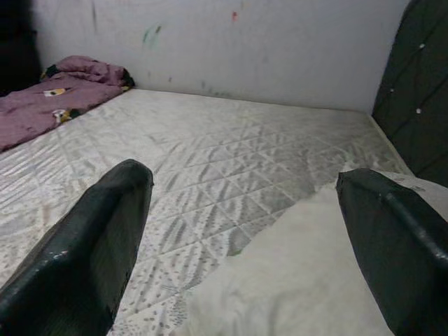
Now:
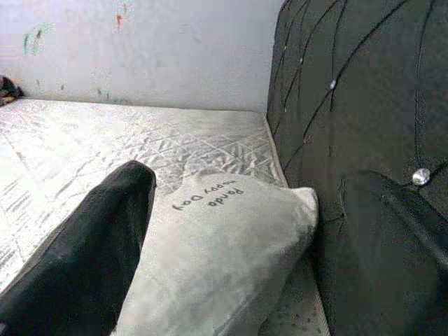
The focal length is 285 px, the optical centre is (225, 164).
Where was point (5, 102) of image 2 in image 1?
[122, 91]
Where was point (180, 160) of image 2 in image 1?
[300, 155]
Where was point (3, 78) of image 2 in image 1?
[123, 69]
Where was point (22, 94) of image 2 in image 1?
[134, 84]
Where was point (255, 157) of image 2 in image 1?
[376, 158]
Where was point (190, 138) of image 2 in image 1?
[302, 134]
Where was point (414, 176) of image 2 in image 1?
out of view
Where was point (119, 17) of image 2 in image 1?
[234, 14]
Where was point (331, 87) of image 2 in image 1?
out of view
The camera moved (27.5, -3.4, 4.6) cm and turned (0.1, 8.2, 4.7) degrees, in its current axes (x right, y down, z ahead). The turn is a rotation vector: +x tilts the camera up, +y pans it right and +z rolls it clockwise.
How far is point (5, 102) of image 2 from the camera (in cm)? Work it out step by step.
Match in image 1: (122, 91)
Lens distortion: small
Without the rotation = (122, 91) rotated by (-0.1, -8.2, -4.7) degrees = (67, 98)
Parallax in x = 67 - 5 = 62 px
Pixels from centre = 67 - 225 = -158 px
Depth = (focal length · move right - pixels from centre · move ahead) / parallax = (285 · 27.5 - (-158) · 4.6) / 62 = (7837.5 - (-726.8)) / 62 = 8564.3 / 62 = 138.1 cm
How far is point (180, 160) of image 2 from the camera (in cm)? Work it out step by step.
Match in image 1: (300, 155)
Lens distortion: small
Without the rotation = (300, 155) rotated by (-0.1, -8.2, -4.7) degrees = (257, 151)
Parallax in x = 257 - 180 = 77 px
Pixels from centre = 257 - 225 = 32 px
Depth = (focal length · move right - pixels from centre · move ahead) / parallax = (285 · 27.5 - 32 · 4.6) / 77 = (7837.5 - 147.2) / 77 = 7690.3 / 77 = 99.9 cm
